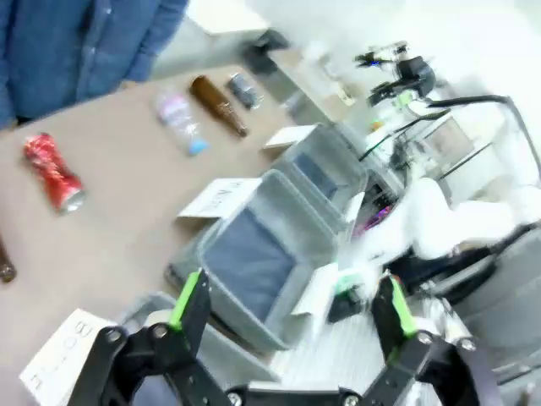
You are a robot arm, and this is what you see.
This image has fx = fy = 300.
1. Pixel [222, 84] vs pixel [219, 158]: is the first one farther from the camera? Reply YES or NO.
YES.
2. I'd like the distance from the camera to the red can located at [53, 171]. [mm]
Around 352 mm.
3. Give me the range from the camera to pixel [19, 137]. [mm]
Around 367 mm.
4. Pixel [47, 276] vs pixel [261, 135], which is nearer the lens?
Pixel [47, 276].
